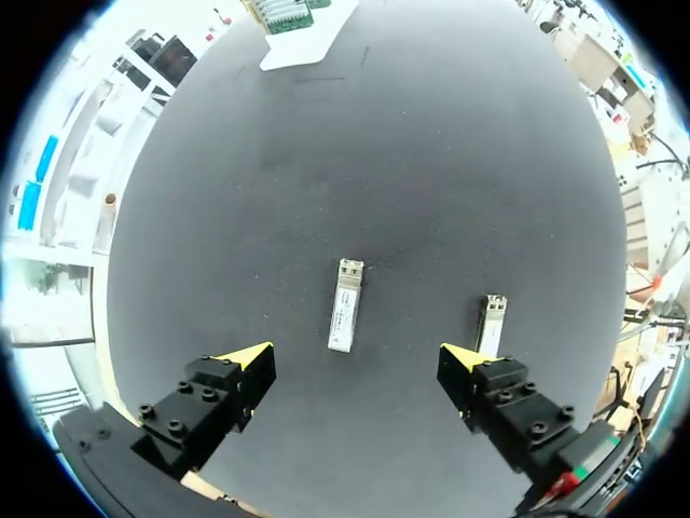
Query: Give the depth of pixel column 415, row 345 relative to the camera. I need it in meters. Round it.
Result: The depth is 0.13 m.
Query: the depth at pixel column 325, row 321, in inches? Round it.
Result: Looks like 6 in.
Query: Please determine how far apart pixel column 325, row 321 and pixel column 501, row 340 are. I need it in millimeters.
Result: About 122 mm, straight-line.
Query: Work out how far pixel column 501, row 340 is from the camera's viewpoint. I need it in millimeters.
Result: It's about 125 mm away.
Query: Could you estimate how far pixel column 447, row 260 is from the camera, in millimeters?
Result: About 136 mm from the camera.
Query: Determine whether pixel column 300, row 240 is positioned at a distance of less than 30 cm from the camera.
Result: yep
